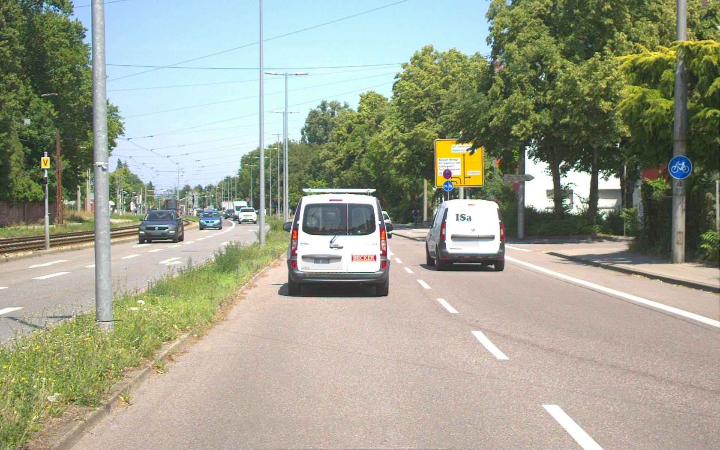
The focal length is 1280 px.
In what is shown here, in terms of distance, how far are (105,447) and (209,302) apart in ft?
31.5

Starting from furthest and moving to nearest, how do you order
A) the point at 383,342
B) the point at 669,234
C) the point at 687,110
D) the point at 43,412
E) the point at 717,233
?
the point at 669,234, the point at 687,110, the point at 717,233, the point at 383,342, the point at 43,412

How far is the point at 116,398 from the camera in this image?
9.39 meters

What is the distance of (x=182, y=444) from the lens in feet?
27.8

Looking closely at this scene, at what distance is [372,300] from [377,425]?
1245 centimetres

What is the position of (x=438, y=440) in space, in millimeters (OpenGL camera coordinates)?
(534, -1455, -8533)

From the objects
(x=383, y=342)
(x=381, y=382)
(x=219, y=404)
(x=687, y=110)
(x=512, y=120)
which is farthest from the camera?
(x=512, y=120)

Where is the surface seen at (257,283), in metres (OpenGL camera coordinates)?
(-1.90, -1.19, -24.37)

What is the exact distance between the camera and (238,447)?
27.4ft

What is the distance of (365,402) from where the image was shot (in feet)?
33.8

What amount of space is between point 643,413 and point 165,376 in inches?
170

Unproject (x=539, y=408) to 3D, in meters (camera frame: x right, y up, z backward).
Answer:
(1.43, -1.46, -10.08)

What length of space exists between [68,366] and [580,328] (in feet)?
29.4

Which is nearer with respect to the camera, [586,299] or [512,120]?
[586,299]

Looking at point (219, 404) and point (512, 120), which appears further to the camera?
point (512, 120)

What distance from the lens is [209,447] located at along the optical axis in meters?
8.24

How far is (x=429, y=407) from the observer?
1010 centimetres

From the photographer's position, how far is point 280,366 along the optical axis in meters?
12.5

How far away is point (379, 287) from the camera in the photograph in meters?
21.9

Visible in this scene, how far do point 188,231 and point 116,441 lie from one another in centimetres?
5243

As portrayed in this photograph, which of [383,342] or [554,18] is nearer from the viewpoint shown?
[383,342]

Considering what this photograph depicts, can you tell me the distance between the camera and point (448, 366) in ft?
41.5

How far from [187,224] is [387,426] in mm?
52224
